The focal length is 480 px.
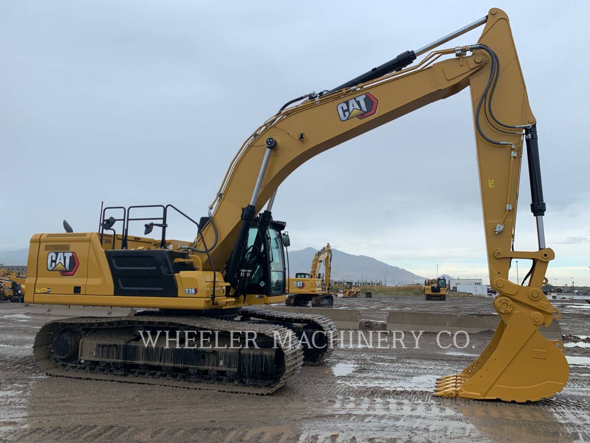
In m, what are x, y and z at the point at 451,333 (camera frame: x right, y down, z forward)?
(4.20, 2.99, 12.75)

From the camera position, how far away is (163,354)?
7421mm

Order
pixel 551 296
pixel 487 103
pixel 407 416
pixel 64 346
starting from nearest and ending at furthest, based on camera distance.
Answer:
pixel 407 416 < pixel 487 103 < pixel 64 346 < pixel 551 296

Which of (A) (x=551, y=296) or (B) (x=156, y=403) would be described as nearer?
(B) (x=156, y=403)

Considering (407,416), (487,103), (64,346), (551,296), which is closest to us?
(407,416)

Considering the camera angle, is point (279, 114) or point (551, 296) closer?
point (279, 114)

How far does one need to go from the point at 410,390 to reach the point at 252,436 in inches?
111

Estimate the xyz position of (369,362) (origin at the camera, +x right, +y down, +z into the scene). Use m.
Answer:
(1.43, 2.70, 9.15)

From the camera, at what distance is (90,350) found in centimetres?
782

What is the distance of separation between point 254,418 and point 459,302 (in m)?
34.7

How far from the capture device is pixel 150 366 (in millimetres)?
7703

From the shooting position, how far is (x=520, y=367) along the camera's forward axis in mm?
6116

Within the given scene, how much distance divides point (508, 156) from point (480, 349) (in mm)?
5585

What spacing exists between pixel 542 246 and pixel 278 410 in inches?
161

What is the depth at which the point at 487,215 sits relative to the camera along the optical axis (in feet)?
22.0

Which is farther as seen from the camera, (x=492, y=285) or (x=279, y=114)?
(x=279, y=114)

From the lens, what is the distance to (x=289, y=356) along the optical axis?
676 cm

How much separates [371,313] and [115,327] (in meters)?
15.1

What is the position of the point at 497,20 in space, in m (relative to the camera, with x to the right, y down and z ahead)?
(2.93, -2.89, 6.85)

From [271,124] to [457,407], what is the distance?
500 cm

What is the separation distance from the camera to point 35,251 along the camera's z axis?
324 inches

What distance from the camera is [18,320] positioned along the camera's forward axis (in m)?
16.6

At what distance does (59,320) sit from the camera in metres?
8.15
